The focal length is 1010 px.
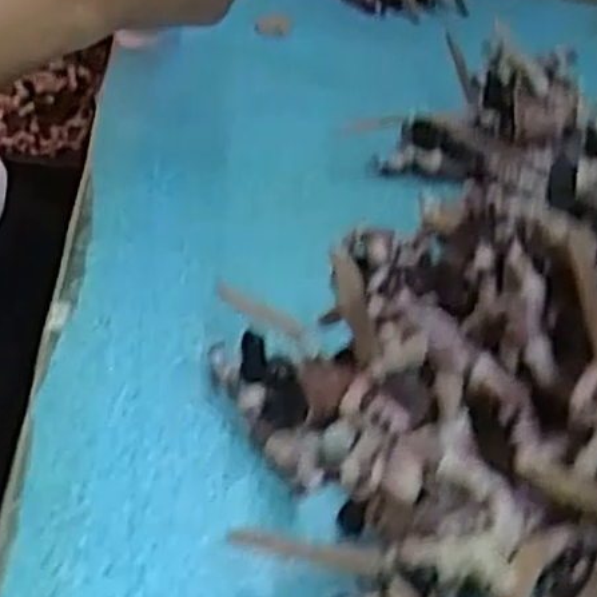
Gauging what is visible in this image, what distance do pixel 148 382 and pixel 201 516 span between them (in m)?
0.07

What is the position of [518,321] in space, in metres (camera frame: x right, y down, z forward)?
(0.072, 0.007, 0.335)

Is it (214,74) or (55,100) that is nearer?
(214,74)

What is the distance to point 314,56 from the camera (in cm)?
64.3

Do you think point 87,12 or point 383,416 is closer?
point 383,416

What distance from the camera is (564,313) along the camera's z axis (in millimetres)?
343

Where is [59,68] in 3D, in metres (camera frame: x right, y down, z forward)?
(-0.231, -0.222, 0.961)

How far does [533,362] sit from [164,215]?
20.0 cm

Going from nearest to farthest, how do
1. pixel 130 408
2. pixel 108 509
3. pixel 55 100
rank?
pixel 108 509 → pixel 130 408 → pixel 55 100

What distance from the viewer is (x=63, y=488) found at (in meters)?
0.32

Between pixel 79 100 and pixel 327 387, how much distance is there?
0.69 meters

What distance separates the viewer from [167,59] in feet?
2.00

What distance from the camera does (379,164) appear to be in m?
0.51

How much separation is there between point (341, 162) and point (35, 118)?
21.02 inches

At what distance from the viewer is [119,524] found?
0.31 metres

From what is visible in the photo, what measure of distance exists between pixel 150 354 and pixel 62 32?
163mm

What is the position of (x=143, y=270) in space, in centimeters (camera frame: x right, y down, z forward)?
(-6.6, -1.2, 42.5)

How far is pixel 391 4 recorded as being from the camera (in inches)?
27.80

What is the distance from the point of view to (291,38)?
65.6 centimetres

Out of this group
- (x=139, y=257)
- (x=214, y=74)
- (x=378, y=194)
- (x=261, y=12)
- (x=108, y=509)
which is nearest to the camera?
(x=108, y=509)

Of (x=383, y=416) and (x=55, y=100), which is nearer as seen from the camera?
(x=383, y=416)

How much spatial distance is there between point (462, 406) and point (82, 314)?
0.16 m

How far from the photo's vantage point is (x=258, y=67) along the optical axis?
61.3 cm
